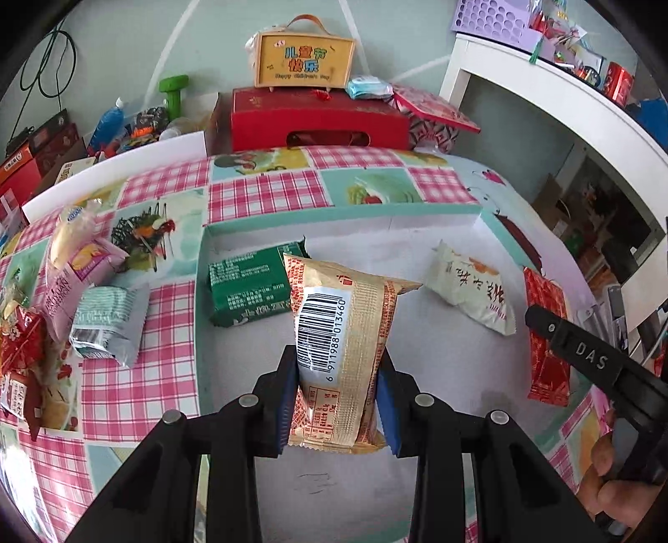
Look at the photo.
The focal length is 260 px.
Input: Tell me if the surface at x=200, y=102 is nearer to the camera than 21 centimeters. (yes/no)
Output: no
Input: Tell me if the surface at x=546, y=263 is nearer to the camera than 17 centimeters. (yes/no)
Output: no
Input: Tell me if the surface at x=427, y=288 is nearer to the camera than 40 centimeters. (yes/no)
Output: yes
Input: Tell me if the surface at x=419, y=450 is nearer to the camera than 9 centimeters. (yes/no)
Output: yes
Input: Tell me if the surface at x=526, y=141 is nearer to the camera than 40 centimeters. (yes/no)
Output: no
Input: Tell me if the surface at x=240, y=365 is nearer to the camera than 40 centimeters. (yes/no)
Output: yes
